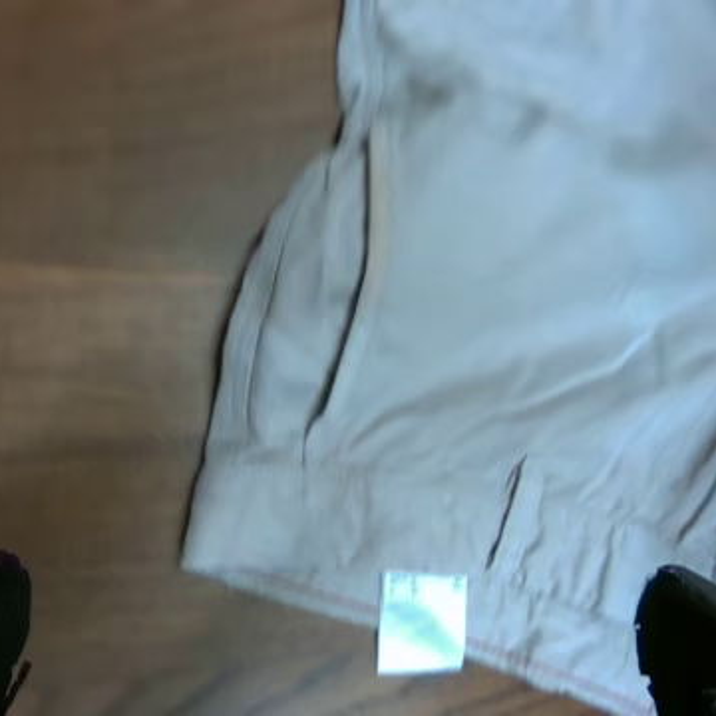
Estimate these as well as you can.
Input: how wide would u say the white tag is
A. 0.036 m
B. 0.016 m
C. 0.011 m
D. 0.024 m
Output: A
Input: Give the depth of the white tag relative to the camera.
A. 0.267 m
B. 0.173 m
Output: A
